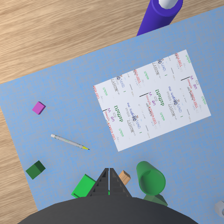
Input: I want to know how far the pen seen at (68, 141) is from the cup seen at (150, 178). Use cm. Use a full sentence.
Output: The actual distance between the pen seen at (68, 141) and the cup seen at (150, 178) is close to 25.7 centimetres.
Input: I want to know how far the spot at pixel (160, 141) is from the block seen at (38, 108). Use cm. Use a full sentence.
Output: The actual distance between the spot at pixel (160, 141) and the block seen at (38, 108) is close to 37.1 centimetres.
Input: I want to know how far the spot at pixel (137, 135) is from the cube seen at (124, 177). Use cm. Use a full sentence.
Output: The actual distance between the spot at pixel (137, 135) and the cube seen at (124, 177) is close to 12.5 centimetres.
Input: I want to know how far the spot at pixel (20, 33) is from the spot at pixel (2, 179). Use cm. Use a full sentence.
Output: The actual distance between the spot at pixel (20, 33) and the spot at pixel (2, 179) is close to 113.7 centimetres.
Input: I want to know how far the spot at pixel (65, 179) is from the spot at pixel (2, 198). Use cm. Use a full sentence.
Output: The actual distance between the spot at pixel (65, 179) and the spot at pixel (2, 198) is close to 111.9 centimetres.
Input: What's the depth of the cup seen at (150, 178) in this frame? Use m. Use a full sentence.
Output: The z-distance from the camera to the cup seen at (150, 178) is 0.448 metres.
